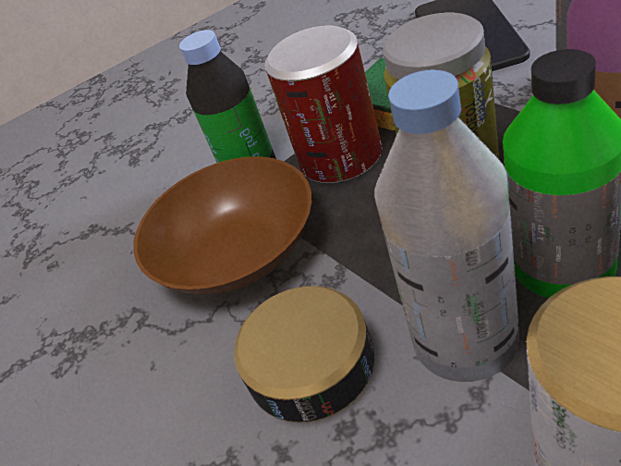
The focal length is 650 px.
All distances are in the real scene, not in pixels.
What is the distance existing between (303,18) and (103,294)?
443 mm

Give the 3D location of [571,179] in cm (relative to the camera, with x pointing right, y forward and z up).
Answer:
(13.6, 34.4, 2.8)

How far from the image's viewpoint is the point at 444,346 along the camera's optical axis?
0.367 meters

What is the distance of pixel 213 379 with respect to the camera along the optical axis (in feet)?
1.432

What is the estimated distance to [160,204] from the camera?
53.3 cm

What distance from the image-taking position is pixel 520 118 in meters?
0.358

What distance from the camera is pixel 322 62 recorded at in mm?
478

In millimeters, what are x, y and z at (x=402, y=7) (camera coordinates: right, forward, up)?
(104, 745, 256)

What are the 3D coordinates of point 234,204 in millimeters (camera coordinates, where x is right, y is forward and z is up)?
(-65, 550, 24)

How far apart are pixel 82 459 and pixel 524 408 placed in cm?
27.7

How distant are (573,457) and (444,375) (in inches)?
4.86

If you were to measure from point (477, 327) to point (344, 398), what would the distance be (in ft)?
0.295

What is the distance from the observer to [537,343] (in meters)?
0.268

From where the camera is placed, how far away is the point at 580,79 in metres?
0.322

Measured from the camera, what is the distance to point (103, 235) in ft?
1.923

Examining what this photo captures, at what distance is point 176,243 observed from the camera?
1.736ft

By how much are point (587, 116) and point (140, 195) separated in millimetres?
413
